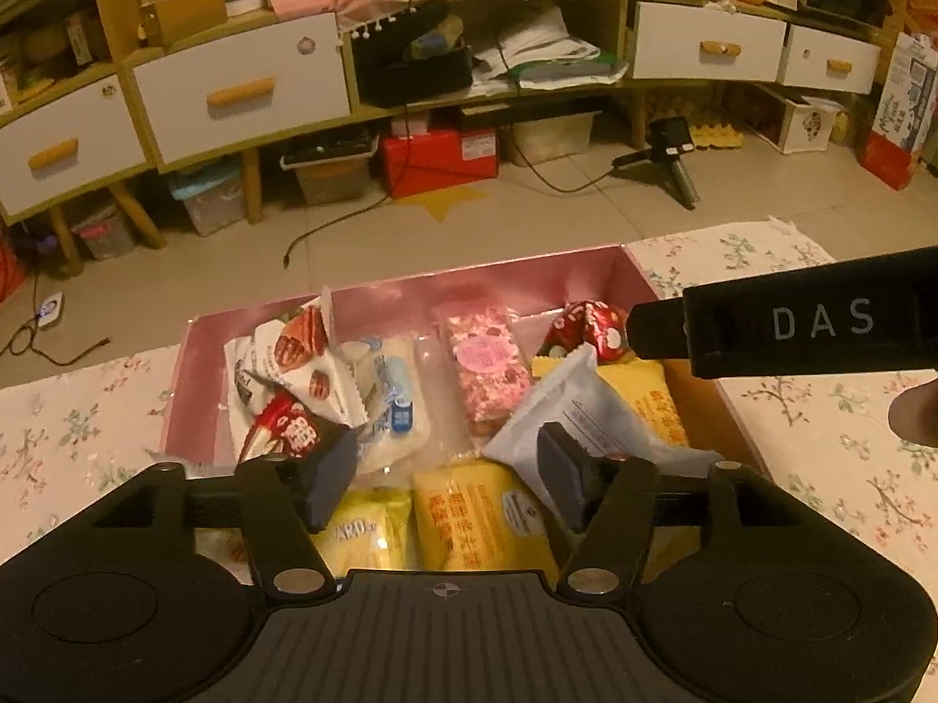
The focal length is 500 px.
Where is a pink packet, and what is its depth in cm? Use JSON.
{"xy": [488, 368], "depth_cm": 23.1}
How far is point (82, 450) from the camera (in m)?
0.243
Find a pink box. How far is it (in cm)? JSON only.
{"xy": [420, 287], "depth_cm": 27.0}
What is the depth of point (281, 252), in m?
0.896
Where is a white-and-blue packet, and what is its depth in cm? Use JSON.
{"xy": [390, 401], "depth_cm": 20.7}
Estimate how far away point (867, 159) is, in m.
1.061
